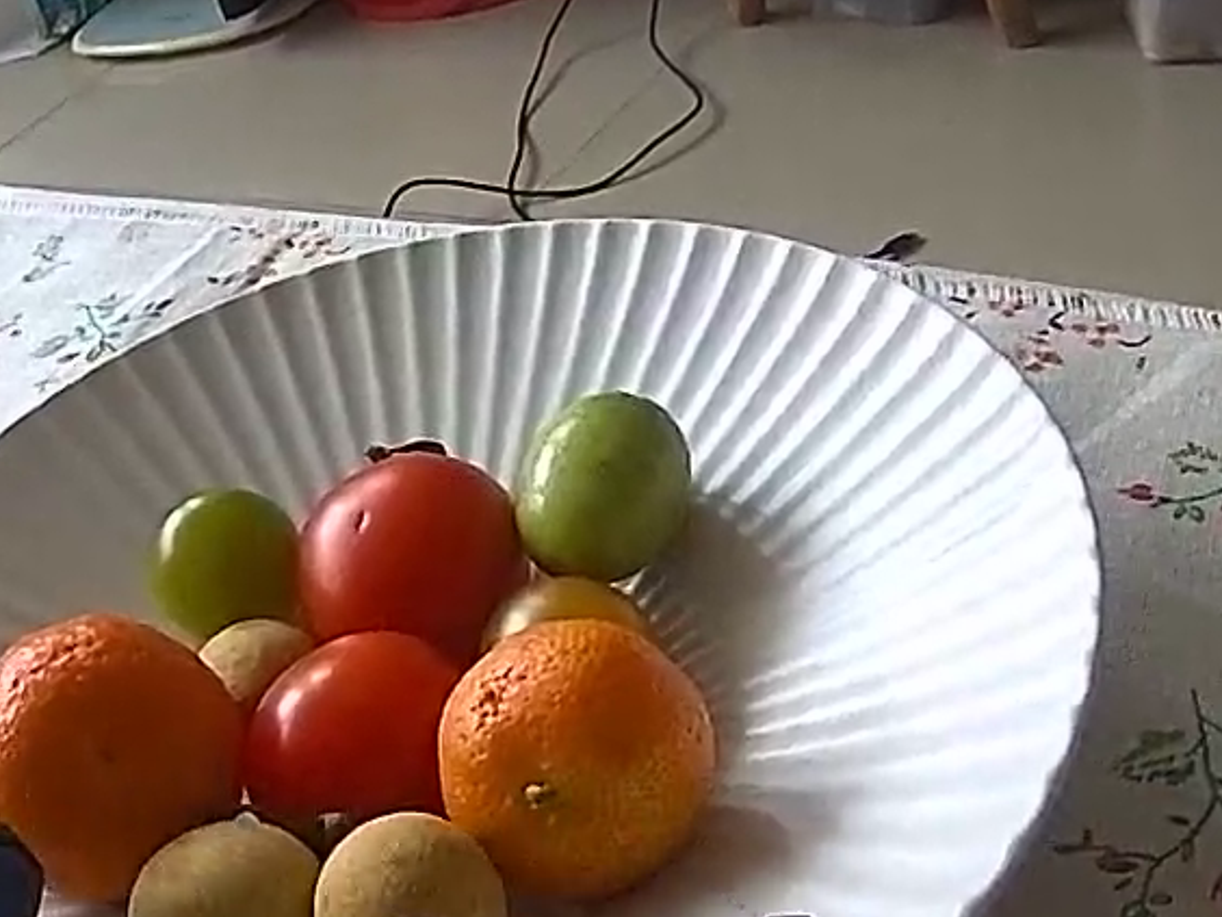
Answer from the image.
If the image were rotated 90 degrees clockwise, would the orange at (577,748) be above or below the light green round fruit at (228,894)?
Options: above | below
below
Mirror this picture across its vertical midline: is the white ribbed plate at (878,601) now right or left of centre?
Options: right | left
left
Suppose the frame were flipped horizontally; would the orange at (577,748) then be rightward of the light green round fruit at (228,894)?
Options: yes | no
no
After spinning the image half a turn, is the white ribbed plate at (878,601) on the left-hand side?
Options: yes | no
yes
